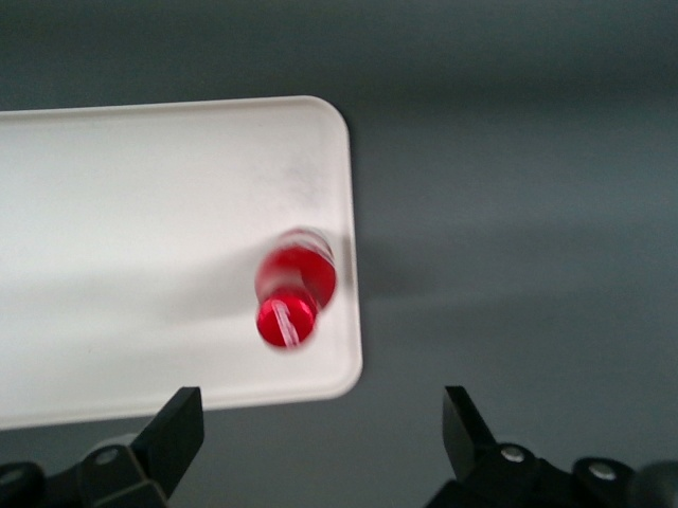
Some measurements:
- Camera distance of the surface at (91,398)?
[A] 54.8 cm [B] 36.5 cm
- [B] 36.5 cm
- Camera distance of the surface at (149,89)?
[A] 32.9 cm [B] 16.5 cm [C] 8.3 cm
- [A] 32.9 cm
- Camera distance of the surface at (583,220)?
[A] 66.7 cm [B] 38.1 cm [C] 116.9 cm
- [B] 38.1 cm
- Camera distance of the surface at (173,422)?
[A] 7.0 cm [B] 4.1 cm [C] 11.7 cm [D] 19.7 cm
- [C] 11.7 cm
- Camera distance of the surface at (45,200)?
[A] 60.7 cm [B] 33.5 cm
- [B] 33.5 cm
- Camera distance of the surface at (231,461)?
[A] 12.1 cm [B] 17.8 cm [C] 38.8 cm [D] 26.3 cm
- [C] 38.8 cm
